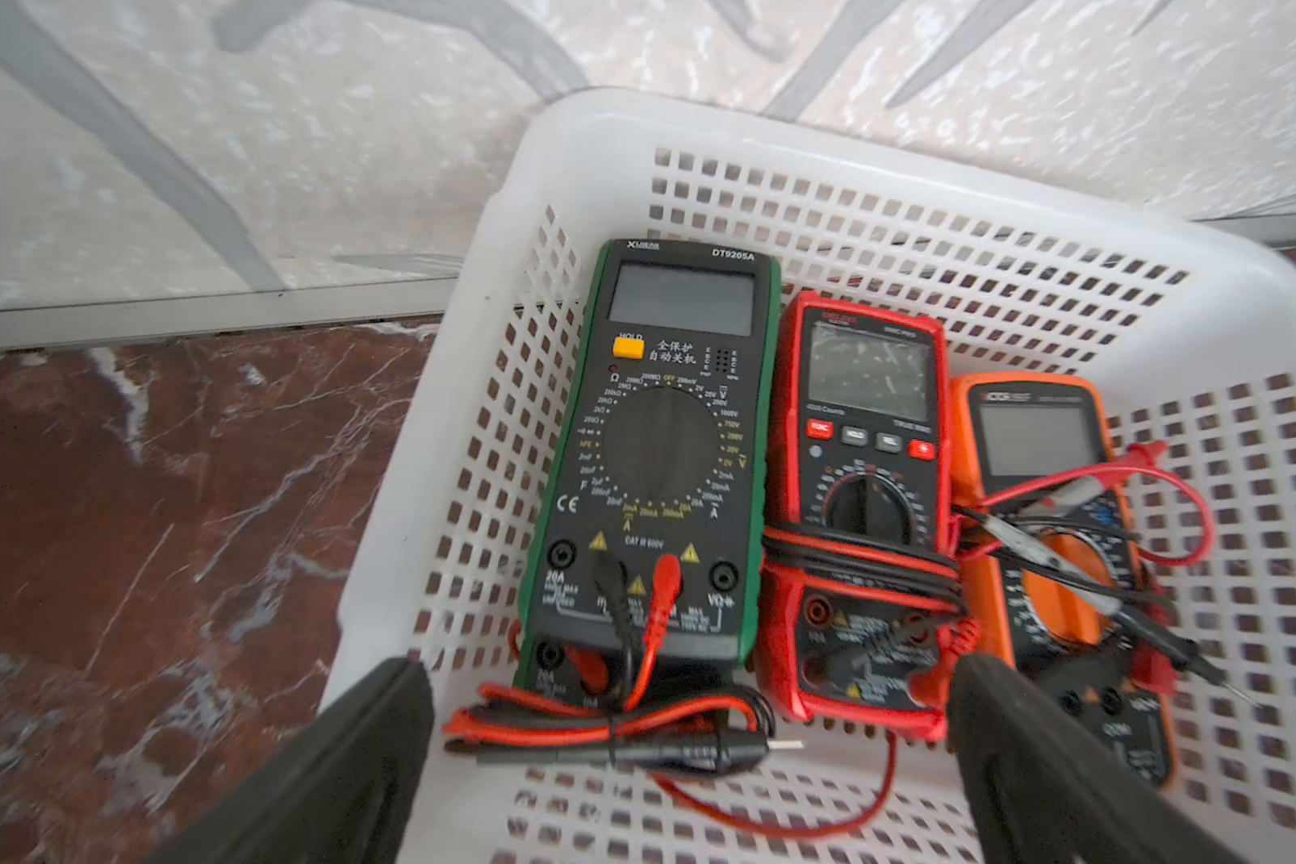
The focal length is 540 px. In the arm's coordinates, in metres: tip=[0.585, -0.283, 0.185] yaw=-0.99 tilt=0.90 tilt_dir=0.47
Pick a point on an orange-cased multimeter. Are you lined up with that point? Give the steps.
Orange-cased multimeter: at (1065, 533)
Going straight down, the gripper lands at: (657, 665)
Error right in the picture ≈ 0.186 m
Error up in the picture ≈ 0.045 m
Picture right, in the arm's axes = (cos(yaw), sin(yaw)) = (cos(-0.99), sin(-0.99)) = (0.549, -0.836)
Picture up, in the arm's axes = (-sin(yaw), cos(yaw)) = (0.836, 0.549)
Move = error right × picture right + error up × picture up = 0.186 × (0.549, -0.836) + 0.045 × (0.836, 0.549) = (0.140, -0.131) m
New position = tip + move = (0.585, -0.283) + (0.140, -0.131) = (0.725, -0.414) m
Length of the move = √(0.140² + (-0.131)²) = 0.192 m
Lined up (within 0.02 m)? 0.192 ≥ 0.02, so no
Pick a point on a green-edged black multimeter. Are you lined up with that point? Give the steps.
Green-edged black multimeter: at (663, 448)
Going straight down, the gripper lands at: (657, 665)
Error right in the picture ≈ 0.003 m
Error up in the picture ≈ 0.068 m
Picture right, in the arm's axes = (cos(yaw), sin(yaw)) = (cos(-0.99), sin(-0.99)) = (0.549, -0.836)
Picture up, in the arm's axes = (-sin(yaw), cos(yaw)) = (0.836, 0.549)
Move = error right × picture right + error up × picture up = 0.003 × (0.549, -0.836) + 0.068 × (0.836, 0.549) = (0.058, 0.035) m
New position = tip + move = (0.585, -0.283) + (0.058, 0.035) = (0.643, -0.248) m
Length of the move = √(0.058² + 0.035²) = 0.068 m
Lined up (within 0.02 m)? 0.068 ≥ 0.02, so no
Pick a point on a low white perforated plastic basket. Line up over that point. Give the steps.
Low white perforated plastic basket: at (672, 123)
Going straight down, the gripper lands at: (657, 665)
Error right in the picture ≈ 0.003 m
Error up in the picture ≈ 0.192 m
Picture right, in the arm's axes = (cos(yaw), sin(yaw)) = (cos(-0.99), sin(-0.99)) = (0.549, -0.836)
Picture up, in the arm's axes = (-sin(yaw), cos(yaw)) = (0.836, 0.549)
Move = error right × picture right + error up × picture up = 0.003 × (0.549, -0.836) + 0.192 × (0.836, 0.549) = (0.162, 0.103) m
New position = tip + move = (0.585, -0.283) + (0.162, 0.103) = (0.747, -0.180) m
Length of the move = √(0.162² + 0.103²) = 0.192 m
Lined up to begin with (within 0.02 m)? 0.192 ≥ 0.02, so no
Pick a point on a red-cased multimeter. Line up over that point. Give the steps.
Red-cased multimeter: at (865, 482)
Going straight down, the gripper lands at: (657, 665)
Error right in the picture ≈ 0.089 m
Error up in the picture ≈ 0.062 m
Picture right, in the arm's axes = (cos(yaw), sin(yaw)) = (cos(-0.99), sin(-0.99)) = (0.549, -0.836)
Picture up, in the arm's axes = (-sin(yaw), cos(yaw)) = (0.836, 0.549)
Move = error right × picture right + error up × picture up = 0.089 × (0.549, -0.836) + 0.062 × (0.836, 0.549) = (0.101, -0.040) m
New position = tip + move = (0.585, -0.283) + (0.101, -0.040) = (0.686, -0.323) m
Length of the move = √(0.101² + (-0.040)²) = 0.109 m
Lined up to begin with (within 0.02 m)? 0.109 ≥ 0.02, so no
